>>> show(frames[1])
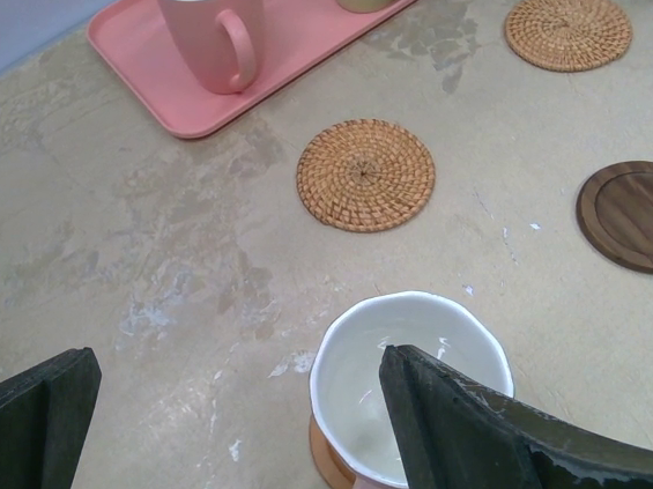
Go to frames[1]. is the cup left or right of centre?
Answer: Left
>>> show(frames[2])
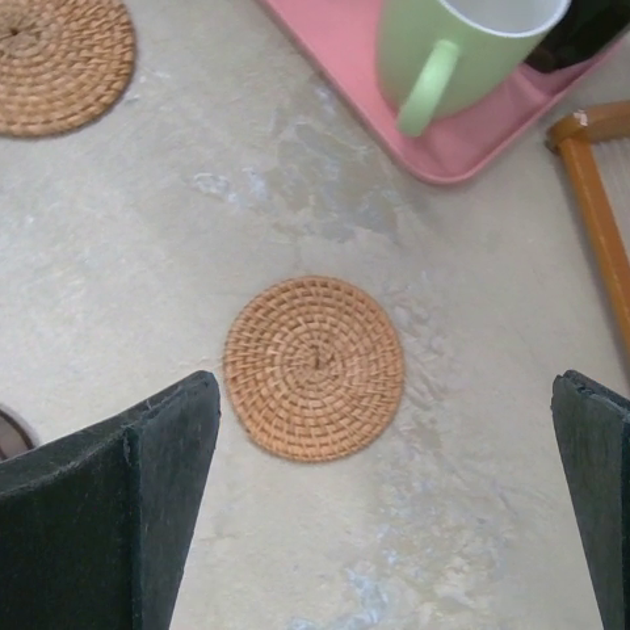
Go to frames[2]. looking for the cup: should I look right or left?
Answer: Right
